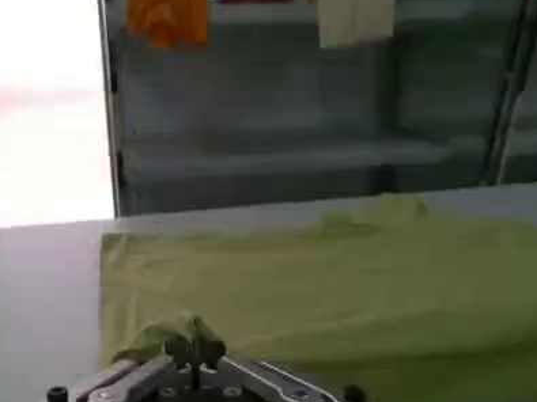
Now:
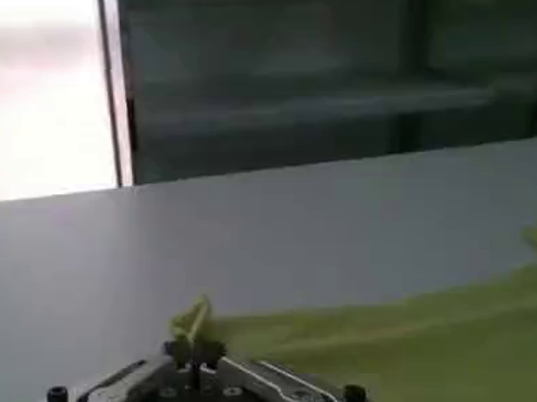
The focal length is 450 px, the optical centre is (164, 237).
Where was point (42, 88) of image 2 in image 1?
[53, 137]
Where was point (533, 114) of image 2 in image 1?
[479, 171]
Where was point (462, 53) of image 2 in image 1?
[426, 116]
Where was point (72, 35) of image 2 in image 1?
[81, 92]
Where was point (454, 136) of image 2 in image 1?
[423, 189]
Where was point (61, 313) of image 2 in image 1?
[21, 302]
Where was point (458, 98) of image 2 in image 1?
[418, 155]
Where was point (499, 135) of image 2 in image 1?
[458, 189]
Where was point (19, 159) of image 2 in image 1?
[29, 198]
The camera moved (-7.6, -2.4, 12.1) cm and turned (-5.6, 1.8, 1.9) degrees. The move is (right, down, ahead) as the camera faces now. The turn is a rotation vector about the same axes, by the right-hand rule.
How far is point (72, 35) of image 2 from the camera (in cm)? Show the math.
Same point in image 1: (81, 92)
Lens distortion: small
Without the rotation = (81, 92) rotated by (5.6, -1.8, -1.9) degrees = (57, 44)
Disparity in x = 57 − 72 = -15 px
Pixels from centre = 57 − 164 = -107 px
Depth = (focal length × move right − pixels from centre × move ahead) ÷ disparity = (450 × (-7.6) − (-107) × 12.1) ÷ (-15) = (-3420 − (-1294.7)) ÷ (-15) = -2125.3 ÷ (-15) = 141.7 cm
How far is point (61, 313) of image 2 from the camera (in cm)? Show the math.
Same point in image 1: (21, 302)
Lens distortion: small
Without the rotation = (21, 302) rotated by (5.6, -1.8, -1.9) degrees = (8, 263)
Disparity in x = 8 − 61 = -53 px
Pixels from centre = 8 − 164 = -156 px
Depth = (focal length × move right − pixels from centre × move ahead) ÷ disparity = (450 × (-7.6) − (-156) × 12.1) ÷ (-53) = (-3420 − (-1887.6)) ÷ (-53) = -1532.4 ÷ (-53) = 28.9 cm
